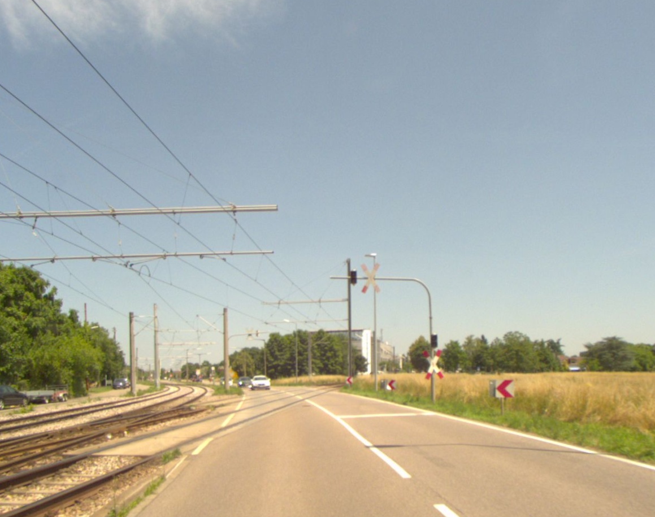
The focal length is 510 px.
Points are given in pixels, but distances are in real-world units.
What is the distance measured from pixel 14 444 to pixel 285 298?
3189cm

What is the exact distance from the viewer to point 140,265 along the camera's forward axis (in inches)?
733

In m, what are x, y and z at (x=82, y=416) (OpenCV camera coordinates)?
(-10.51, 6.61, 20.67)

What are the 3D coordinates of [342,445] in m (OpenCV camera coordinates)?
(0.32, 4.05, 10.71)

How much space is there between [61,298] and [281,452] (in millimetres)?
38687

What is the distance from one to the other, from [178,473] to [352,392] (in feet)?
87.5

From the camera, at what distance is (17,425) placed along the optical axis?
58.8 feet

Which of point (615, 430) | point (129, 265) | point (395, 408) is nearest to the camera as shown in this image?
point (615, 430)

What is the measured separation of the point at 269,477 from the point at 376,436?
16.1 feet

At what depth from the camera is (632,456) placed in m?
8.30

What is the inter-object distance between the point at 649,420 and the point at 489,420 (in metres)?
4.34

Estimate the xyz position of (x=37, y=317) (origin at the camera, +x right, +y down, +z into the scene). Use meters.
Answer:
(-22.14, 4.43, 38.23)

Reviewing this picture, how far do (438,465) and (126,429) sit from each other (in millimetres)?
10747

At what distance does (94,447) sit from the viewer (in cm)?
1206

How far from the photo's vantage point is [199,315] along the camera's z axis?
45400 millimetres

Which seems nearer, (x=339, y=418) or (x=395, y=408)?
(x=339, y=418)

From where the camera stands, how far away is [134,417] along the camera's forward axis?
802 inches

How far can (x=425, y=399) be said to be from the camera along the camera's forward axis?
932 inches

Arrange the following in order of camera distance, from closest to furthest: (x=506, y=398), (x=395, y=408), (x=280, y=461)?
(x=280, y=461) < (x=506, y=398) < (x=395, y=408)

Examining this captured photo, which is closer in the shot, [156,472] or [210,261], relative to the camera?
[156,472]

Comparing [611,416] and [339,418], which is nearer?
[611,416]

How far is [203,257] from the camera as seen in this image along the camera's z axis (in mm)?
18491

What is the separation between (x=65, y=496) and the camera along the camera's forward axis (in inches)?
280
